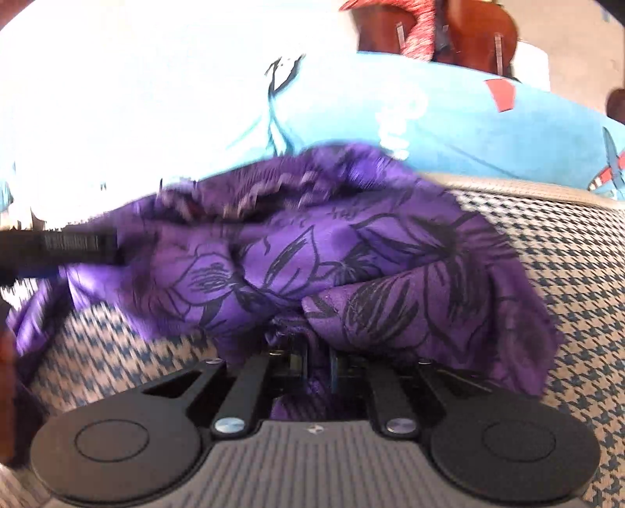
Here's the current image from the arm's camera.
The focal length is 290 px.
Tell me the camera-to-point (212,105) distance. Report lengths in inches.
~14.0 inches

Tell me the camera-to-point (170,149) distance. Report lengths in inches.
~15.2 inches

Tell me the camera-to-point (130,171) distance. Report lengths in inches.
~15.8 inches

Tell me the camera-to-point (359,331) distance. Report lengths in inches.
~3.7 inches

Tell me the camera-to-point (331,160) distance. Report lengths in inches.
~8.4 inches

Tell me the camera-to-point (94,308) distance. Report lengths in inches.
~9.5 inches

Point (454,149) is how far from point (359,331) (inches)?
~14.6 inches

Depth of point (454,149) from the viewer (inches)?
~13.9 inches

